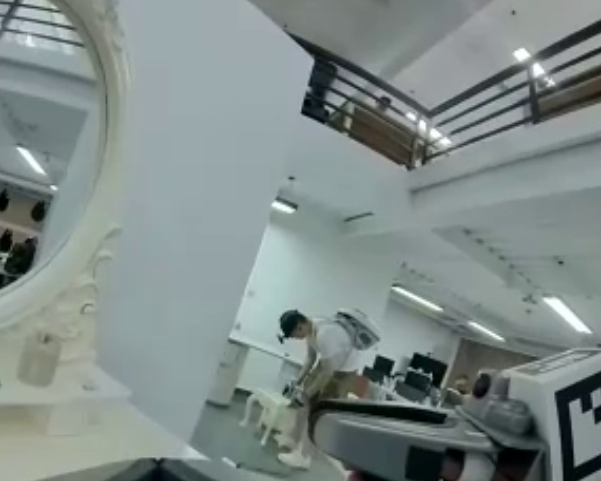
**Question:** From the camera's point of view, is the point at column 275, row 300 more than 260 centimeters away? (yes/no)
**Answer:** Yes.

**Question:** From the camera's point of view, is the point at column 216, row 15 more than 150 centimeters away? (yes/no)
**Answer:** No.

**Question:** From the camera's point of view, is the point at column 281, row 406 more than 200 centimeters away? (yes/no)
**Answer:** Yes.

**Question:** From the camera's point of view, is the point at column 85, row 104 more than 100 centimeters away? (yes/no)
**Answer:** No.

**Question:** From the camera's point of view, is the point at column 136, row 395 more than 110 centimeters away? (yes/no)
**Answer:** No.

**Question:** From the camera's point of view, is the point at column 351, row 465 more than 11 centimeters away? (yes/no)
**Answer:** Yes.

